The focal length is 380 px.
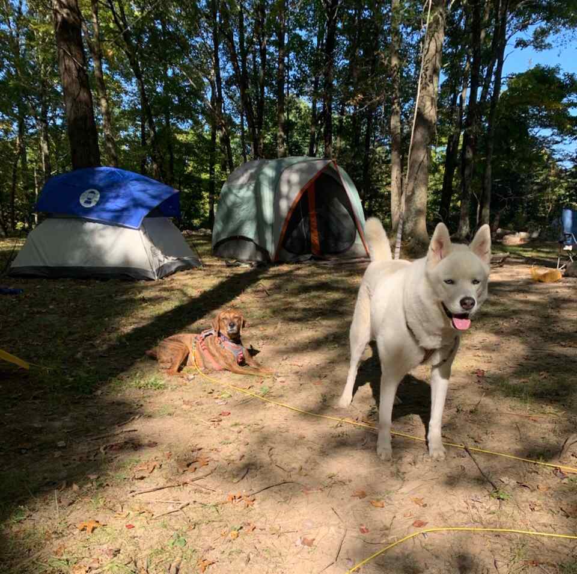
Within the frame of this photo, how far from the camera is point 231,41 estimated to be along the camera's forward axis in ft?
60.2

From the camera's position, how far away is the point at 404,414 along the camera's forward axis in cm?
342

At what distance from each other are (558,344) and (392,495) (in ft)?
12.0

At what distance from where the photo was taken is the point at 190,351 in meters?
4.52

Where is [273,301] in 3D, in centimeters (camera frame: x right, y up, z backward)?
(-29, -28, -721)

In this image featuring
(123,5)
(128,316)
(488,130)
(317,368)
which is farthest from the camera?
(123,5)

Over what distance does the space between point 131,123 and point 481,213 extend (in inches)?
865

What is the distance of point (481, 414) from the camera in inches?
131

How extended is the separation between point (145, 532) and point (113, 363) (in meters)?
2.80

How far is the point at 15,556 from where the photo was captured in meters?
1.93

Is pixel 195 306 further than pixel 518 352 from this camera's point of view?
Yes

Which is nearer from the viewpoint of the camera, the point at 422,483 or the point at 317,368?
the point at 422,483

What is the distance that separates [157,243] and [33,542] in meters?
7.48

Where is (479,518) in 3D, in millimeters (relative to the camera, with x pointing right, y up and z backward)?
(1108, -1337, -2184)

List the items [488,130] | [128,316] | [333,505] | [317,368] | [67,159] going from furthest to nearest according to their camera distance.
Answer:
[67,159] → [488,130] → [128,316] → [317,368] → [333,505]

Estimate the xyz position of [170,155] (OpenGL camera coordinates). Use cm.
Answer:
(-780, 872, -2506)

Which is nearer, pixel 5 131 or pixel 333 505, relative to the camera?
pixel 333 505

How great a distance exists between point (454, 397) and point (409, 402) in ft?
1.42

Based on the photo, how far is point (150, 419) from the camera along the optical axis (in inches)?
132

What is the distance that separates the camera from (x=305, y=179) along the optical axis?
32.8 ft

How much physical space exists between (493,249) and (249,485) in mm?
13806

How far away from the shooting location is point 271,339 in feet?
18.0

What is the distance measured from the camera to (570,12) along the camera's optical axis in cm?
1412
